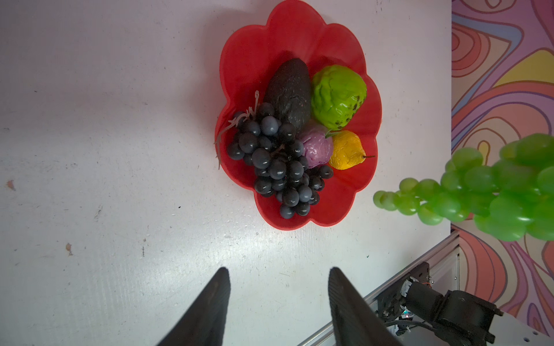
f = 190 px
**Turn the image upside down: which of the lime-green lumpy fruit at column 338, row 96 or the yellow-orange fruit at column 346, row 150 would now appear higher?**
the yellow-orange fruit

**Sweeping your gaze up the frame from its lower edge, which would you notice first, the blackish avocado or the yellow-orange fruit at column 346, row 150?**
the yellow-orange fruit

